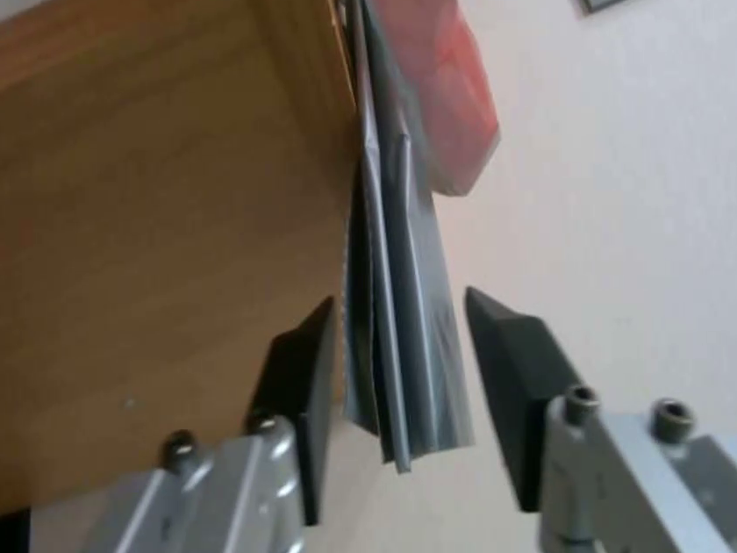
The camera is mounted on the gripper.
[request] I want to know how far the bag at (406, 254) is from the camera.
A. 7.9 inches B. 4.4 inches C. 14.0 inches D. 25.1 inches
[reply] B.
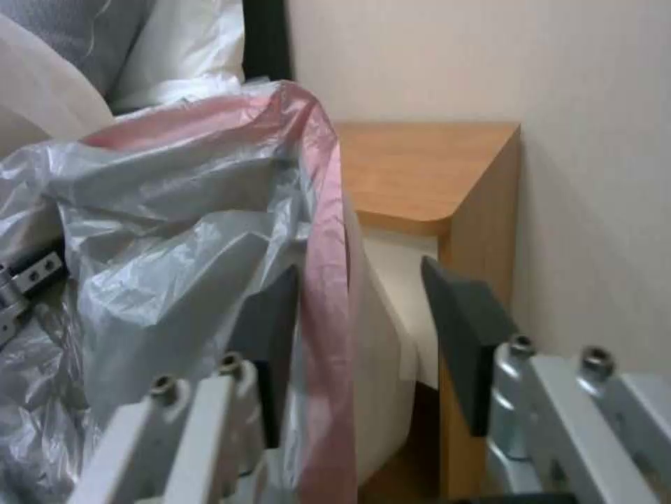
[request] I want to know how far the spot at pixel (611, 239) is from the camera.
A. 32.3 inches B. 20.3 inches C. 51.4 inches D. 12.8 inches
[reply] B.
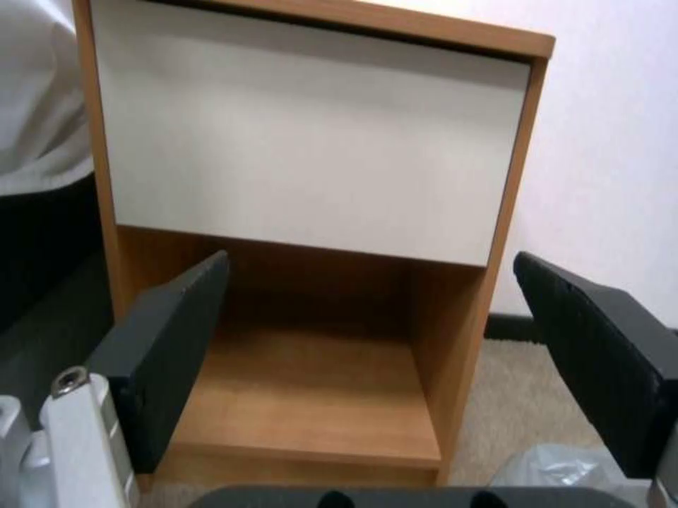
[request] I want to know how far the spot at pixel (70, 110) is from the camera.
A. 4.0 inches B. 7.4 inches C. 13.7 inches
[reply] C.
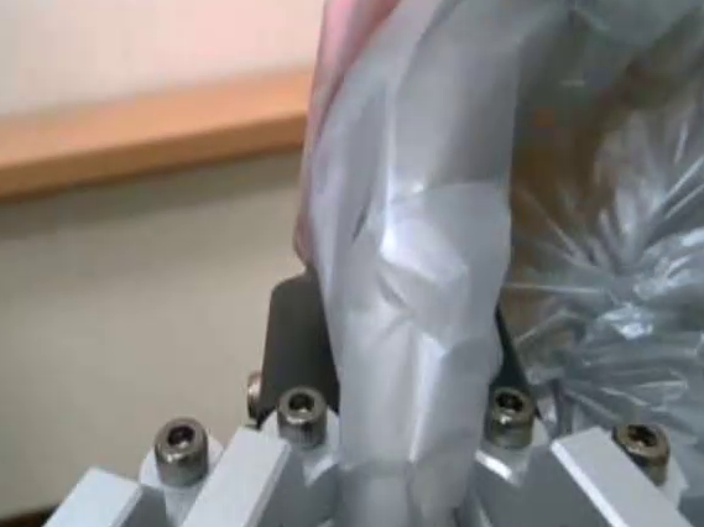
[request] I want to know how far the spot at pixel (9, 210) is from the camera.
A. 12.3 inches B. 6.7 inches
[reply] A.
